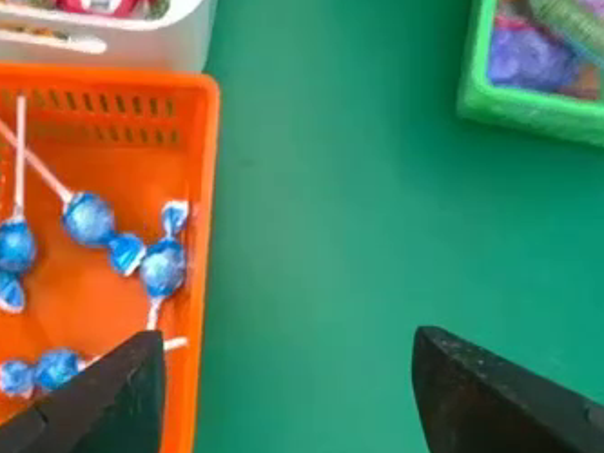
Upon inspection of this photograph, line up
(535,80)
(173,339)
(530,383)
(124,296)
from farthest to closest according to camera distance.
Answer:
(535,80) > (124,296) > (173,339) > (530,383)

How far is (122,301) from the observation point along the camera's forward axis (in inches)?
10.29

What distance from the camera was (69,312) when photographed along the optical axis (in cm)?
25.8

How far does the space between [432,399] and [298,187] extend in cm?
20.0

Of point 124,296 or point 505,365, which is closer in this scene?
point 505,365

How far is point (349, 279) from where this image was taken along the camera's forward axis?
284 millimetres

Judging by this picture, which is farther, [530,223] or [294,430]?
[530,223]

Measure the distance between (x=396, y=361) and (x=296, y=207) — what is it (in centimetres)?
8.6

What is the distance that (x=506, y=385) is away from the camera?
8.2 centimetres

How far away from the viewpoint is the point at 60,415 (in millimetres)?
68

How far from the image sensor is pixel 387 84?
30.8 cm

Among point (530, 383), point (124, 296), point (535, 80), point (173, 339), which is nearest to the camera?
point (530, 383)

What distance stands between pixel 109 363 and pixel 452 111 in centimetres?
25.8

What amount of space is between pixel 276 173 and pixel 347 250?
2.00 inches

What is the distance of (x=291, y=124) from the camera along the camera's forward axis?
0.975ft

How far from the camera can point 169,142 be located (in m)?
0.273

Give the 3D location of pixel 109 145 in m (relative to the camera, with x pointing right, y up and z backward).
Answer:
(-0.092, 0.039, -0.275)

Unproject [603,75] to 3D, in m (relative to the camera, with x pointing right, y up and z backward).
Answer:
(0.136, 0.069, -0.293)

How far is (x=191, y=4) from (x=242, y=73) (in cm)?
8.6

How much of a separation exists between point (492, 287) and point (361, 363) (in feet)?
0.239

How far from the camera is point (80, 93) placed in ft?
0.779

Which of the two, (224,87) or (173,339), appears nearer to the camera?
(173,339)

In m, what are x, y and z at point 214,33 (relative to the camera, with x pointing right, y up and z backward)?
(-0.045, 0.098, -0.303)
